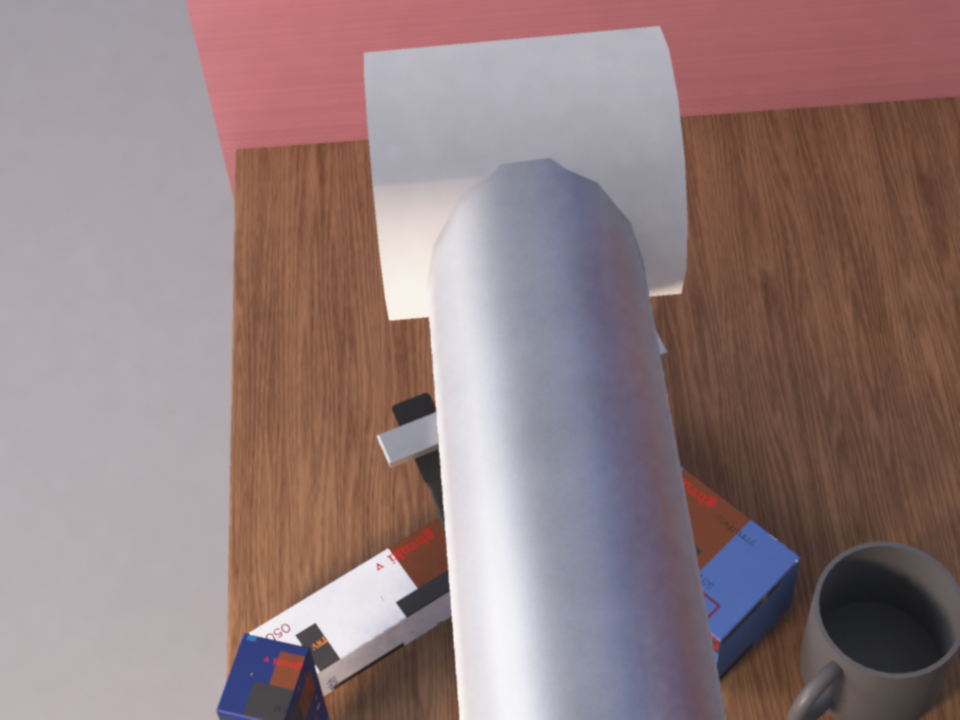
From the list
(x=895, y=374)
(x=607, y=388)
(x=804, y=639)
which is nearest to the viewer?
(x=607, y=388)

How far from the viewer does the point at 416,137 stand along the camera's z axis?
0.587 meters

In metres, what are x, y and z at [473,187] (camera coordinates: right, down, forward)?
(-0.002, -0.055, 0.587)

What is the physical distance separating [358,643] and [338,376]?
22.2 centimetres

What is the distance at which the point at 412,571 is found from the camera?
1134 millimetres

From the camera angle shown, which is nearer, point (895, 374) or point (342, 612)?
point (342, 612)

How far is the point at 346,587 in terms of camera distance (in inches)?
44.49

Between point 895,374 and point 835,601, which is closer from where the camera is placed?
point 835,601

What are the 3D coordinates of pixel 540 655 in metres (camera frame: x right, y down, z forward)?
(0.016, 0.076, 0.473)

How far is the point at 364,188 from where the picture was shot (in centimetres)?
135.1

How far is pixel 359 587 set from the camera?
3.706ft

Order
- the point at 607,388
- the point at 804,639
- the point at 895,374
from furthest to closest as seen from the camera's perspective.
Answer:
the point at 895,374
the point at 804,639
the point at 607,388

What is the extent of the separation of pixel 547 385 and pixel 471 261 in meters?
0.060

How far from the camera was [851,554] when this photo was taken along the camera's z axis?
1.084 metres

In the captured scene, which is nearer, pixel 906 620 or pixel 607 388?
pixel 607 388

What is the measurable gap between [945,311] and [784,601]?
0.269 m

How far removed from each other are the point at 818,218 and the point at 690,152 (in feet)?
0.359

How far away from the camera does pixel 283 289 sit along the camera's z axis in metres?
1.303

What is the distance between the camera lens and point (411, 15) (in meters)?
1.272

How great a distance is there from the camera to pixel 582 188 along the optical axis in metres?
0.583

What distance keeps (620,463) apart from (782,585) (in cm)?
61.3

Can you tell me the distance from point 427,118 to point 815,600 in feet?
1.857

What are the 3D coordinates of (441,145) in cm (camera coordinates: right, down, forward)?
(-1.2, -6.9, 58.7)
